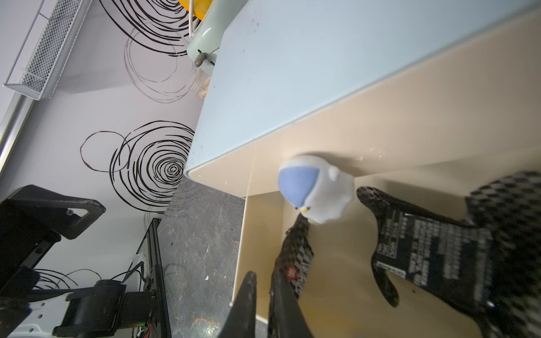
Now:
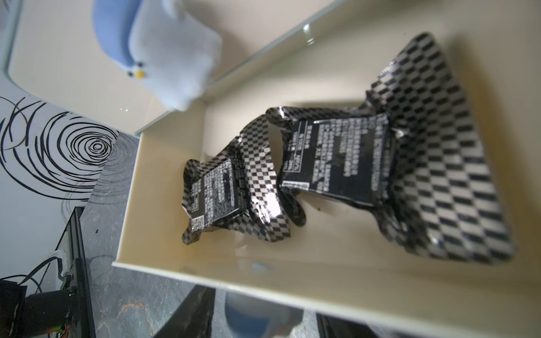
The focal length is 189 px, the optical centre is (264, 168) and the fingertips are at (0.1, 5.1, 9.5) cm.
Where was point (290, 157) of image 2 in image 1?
[384, 241]
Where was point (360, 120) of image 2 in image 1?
[460, 228]
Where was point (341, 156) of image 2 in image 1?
[439, 257]
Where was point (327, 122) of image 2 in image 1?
[423, 219]
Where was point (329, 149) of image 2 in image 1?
[426, 246]
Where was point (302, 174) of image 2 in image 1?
[398, 262]
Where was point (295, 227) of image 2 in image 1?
[388, 305]
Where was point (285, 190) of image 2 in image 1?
[378, 269]
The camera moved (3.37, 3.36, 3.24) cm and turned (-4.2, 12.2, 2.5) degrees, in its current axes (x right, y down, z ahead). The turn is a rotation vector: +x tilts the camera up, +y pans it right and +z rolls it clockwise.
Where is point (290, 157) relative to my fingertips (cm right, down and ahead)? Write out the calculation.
Same point in image 1: (384, 241)
Lens distortion: small, but non-square pixels can throw off triangulation
Depth ≈ 9.1 cm
Right of the camera = (x − centre x) × depth ÷ focal length = (290 − 264) × 9.1 ÷ 189 = 1.3 cm
Down from the camera = (y − centre y) × depth ÷ focal length = (157 − 168) × 9.1 ÷ 189 = -0.5 cm
Offset = (right, down, depth) − fingertips = (1.3, -0.5, 9.1) − (0.1, 5.1, 9.5) = (1.2, -5.6, -0.4) cm
Would closing now pinch that exact spot? no
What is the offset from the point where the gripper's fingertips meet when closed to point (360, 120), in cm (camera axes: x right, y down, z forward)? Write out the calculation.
Same point in image 1: (460, 228)
Lens distortion: small, but non-square pixels can throw off triangulation
Depth ≈ 7.7 cm
Right of the camera = (x − centre x) × depth ÷ focal length = (360 − 264) × 7.7 ÷ 189 = 3.9 cm
Down from the camera = (y − centre y) × depth ÷ focal length = (120 − 168) × 7.7 ÷ 189 = -2.0 cm
Offset = (right, down, depth) − fingertips = (3.9, -2.0, 7.7) − (0.1, 5.1, 9.5) = (3.8, -7.1, -1.8) cm
Would closing now pinch that exact spot? no
